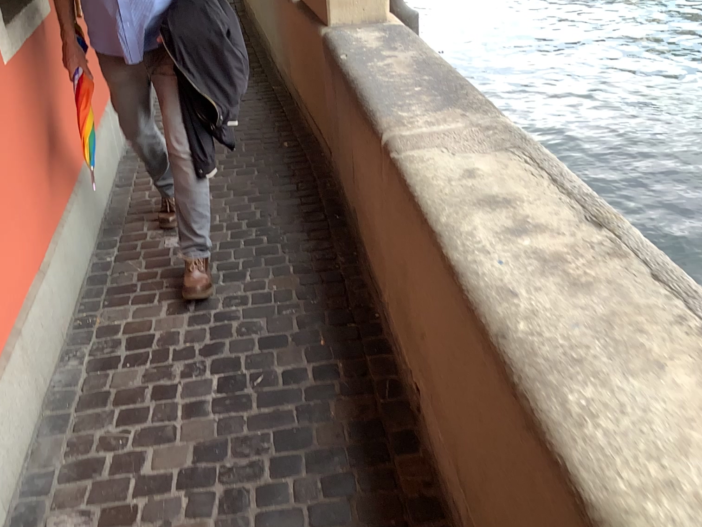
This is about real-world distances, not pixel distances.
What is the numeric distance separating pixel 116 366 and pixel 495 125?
4.61 ft

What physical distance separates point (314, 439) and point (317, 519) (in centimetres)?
28

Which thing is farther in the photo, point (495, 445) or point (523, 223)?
point (523, 223)

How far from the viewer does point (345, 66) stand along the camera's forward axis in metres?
2.93

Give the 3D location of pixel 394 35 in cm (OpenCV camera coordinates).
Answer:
(19, -102, 331)

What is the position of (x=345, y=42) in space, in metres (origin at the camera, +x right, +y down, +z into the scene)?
(-0.02, -0.95, 3.17)

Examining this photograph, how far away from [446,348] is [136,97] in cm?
179

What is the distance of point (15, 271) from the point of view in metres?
2.15

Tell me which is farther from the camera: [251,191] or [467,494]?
[251,191]

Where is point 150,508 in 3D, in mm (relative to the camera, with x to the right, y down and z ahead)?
(-494, 605, 1820)

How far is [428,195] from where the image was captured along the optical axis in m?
1.80

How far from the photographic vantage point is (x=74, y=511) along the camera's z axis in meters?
1.82

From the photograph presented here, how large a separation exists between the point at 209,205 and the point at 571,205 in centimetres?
160

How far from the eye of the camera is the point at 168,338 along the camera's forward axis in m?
2.49

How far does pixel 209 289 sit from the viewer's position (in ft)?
9.03

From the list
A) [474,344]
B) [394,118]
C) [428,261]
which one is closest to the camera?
[474,344]

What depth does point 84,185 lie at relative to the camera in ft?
10.3

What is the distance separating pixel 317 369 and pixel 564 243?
999 millimetres

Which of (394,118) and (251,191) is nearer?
(394,118)

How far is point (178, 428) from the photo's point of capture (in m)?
2.08

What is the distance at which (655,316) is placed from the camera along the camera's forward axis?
1294 millimetres

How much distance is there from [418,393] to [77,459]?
94 cm

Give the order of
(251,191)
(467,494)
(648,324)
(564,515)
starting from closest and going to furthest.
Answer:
(564,515) < (648,324) < (467,494) < (251,191)
